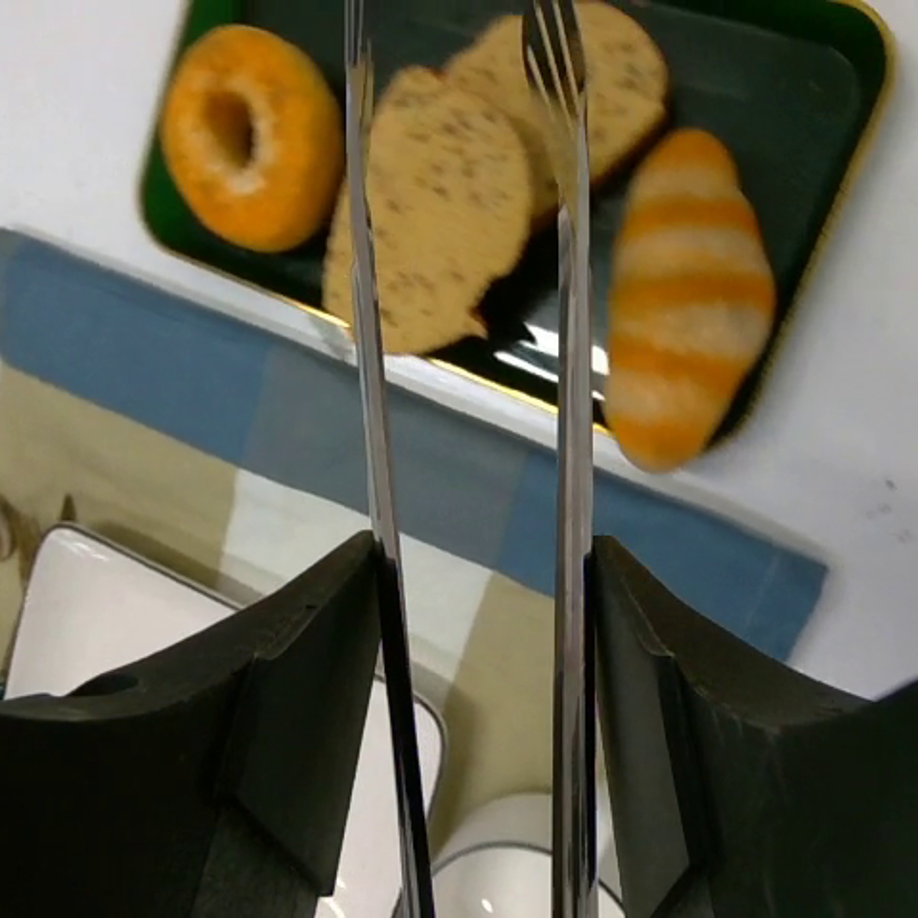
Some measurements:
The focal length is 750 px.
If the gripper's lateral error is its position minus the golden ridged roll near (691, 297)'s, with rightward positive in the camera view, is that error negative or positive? negative
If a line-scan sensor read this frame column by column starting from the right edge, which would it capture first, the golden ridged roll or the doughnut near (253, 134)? the golden ridged roll
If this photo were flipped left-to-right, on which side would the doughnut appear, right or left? right
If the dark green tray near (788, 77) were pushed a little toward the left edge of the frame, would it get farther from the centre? no
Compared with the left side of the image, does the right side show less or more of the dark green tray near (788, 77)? more
